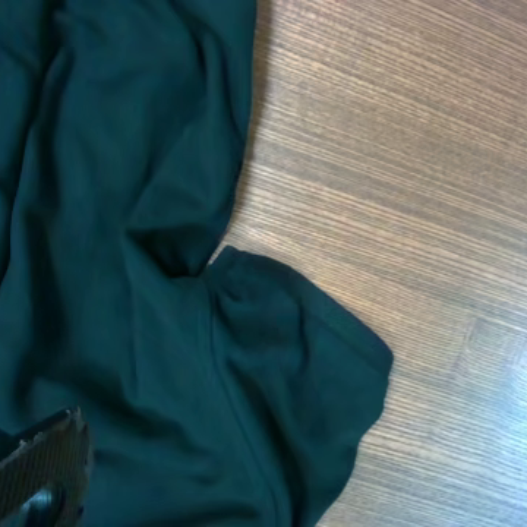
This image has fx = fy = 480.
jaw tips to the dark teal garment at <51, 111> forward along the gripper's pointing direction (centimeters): 18
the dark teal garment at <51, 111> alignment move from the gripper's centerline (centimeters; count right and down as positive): -14, -4
